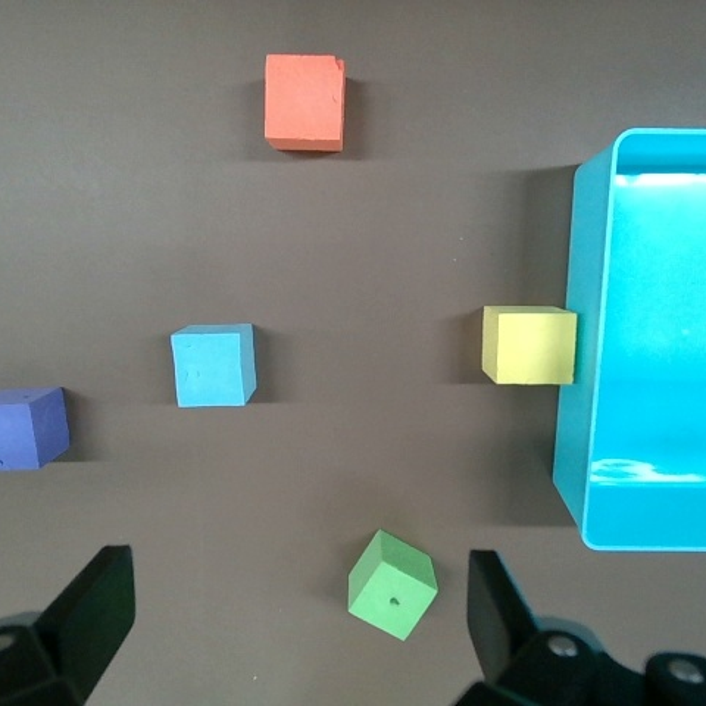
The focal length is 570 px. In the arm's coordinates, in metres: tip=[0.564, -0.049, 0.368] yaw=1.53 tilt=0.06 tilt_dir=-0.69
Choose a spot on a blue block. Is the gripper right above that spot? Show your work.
Blue block: pixel (13, 427)
Where the gripper would land: (341, 355)
Error right in the image ~ -0.284 m
Error up in the image ~ -0.051 m
Image right, in the arm's axes = (cos(yaw), sin(yaw)) = (cos(1.53), sin(1.53)) = (0.041, 0.999)
Image up, in the arm's axes = (-sin(yaw), cos(yaw)) = (-0.999, 0.041)
Move = error right * image right + error up * image up = -0.284 * (0.041, 0.999) + (-0.051) * (-0.999, 0.041) = (0.039, -0.286) m
New position = tip + move = (0.564, -0.049) + (0.039, -0.286) = (0.603, -0.335) m
Distance to move = sqrt(0.039**2 + (-0.286)**2) = 0.289 m
Lined up (within 0.02 m)? 0.289 >= 0.02, so no
